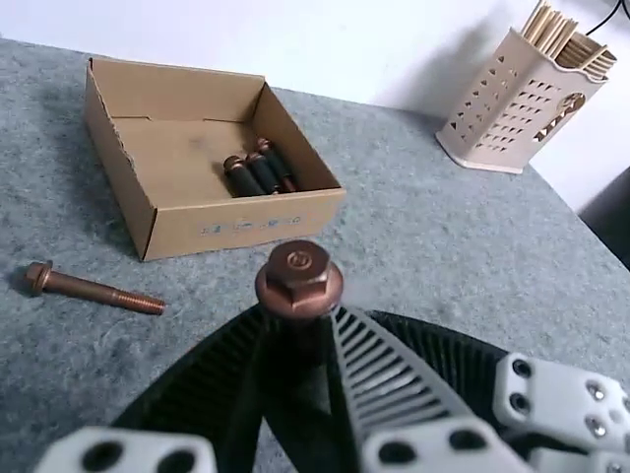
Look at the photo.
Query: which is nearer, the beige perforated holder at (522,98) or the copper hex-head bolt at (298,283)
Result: the copper hex-head bolt
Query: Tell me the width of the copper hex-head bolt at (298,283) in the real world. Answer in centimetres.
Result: 2.2 cm
